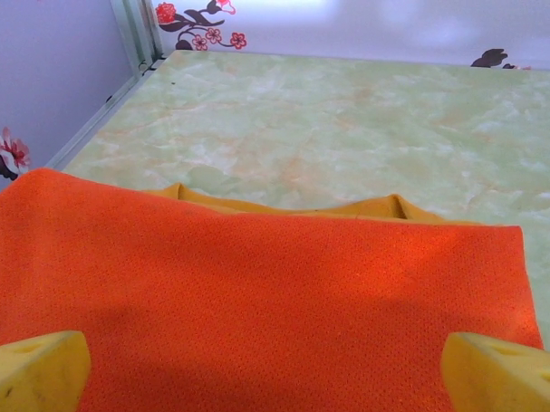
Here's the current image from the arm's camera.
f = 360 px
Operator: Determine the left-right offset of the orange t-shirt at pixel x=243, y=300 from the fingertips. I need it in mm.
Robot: Left 8 mm.
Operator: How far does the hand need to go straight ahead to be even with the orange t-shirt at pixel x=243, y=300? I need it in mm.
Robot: 29 mm.
